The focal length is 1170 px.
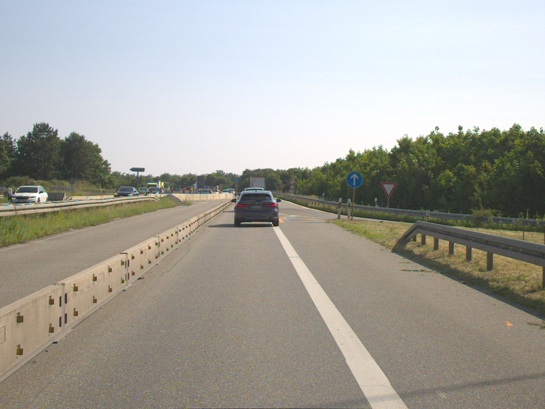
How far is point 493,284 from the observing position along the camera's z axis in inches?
720

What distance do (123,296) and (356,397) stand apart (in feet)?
26.5

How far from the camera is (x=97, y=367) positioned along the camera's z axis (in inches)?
382

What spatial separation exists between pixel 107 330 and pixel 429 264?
40.0ft

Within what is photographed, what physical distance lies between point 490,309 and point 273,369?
19.4 ft

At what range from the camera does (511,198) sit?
67890 millimetres

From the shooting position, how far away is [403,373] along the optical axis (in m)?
9.62

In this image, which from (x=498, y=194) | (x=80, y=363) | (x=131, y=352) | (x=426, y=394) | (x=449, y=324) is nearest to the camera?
(x=426, y=394)

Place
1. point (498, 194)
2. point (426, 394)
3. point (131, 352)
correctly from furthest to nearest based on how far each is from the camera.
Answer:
point (498, 194)
point (131, 352)
point (426, 394)

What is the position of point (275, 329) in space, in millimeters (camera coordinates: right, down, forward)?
(35, 1336, 12618)

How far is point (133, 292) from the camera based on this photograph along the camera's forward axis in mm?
16855

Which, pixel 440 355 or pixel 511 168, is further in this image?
pixel 511 168

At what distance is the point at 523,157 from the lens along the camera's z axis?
2722 inches

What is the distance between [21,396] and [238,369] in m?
2.05

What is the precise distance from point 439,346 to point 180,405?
12.6 feet

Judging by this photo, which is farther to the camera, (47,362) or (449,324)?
(449,324)

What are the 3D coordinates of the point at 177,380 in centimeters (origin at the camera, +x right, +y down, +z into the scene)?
(-74, 137, 914)

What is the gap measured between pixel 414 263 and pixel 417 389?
48.3 feet

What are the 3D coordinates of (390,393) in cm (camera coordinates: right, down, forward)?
(87, 139, 865)

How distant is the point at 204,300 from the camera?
15680mm

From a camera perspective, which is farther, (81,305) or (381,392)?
(81,305)

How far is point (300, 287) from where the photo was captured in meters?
18.0

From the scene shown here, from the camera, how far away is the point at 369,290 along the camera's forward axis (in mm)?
17493
